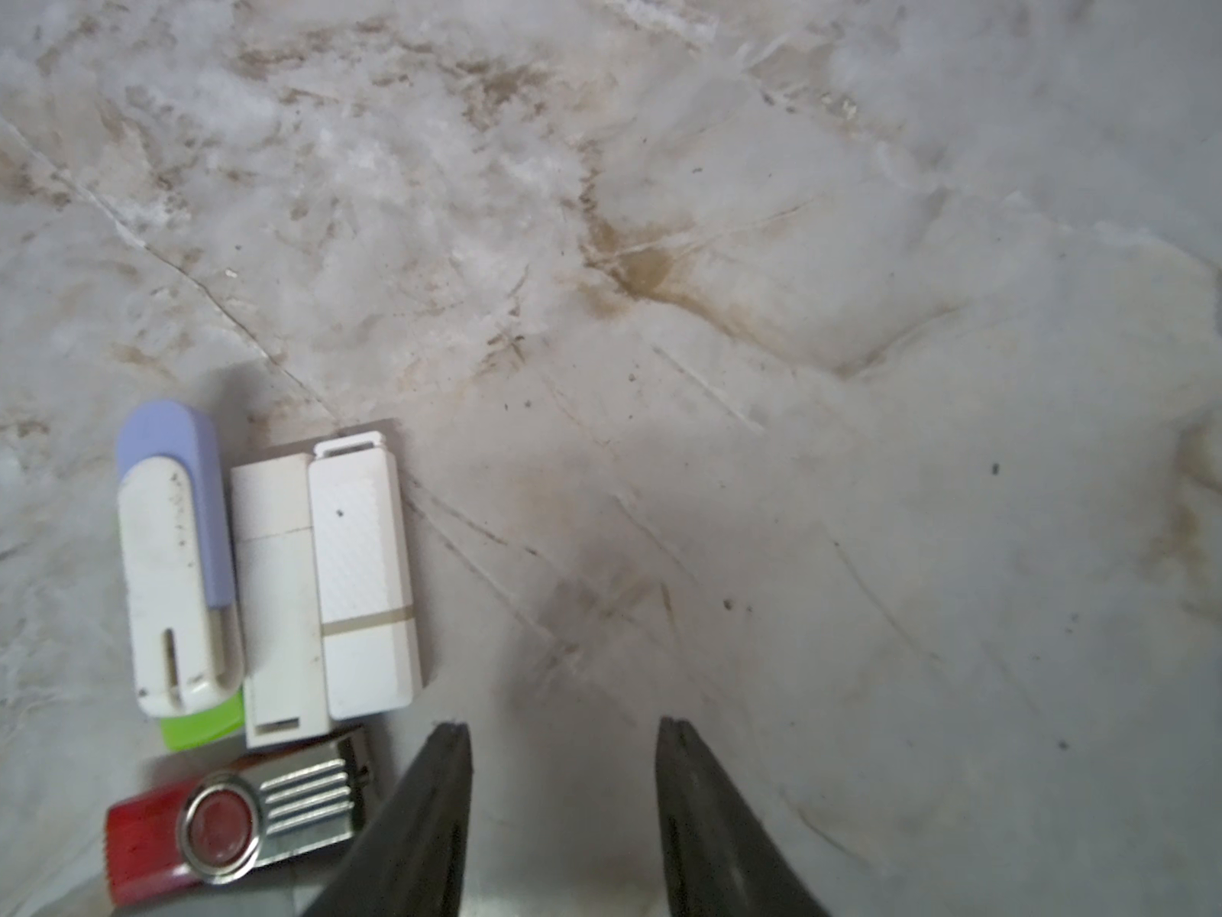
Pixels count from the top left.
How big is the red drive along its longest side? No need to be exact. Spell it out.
Fifty-four millimetres
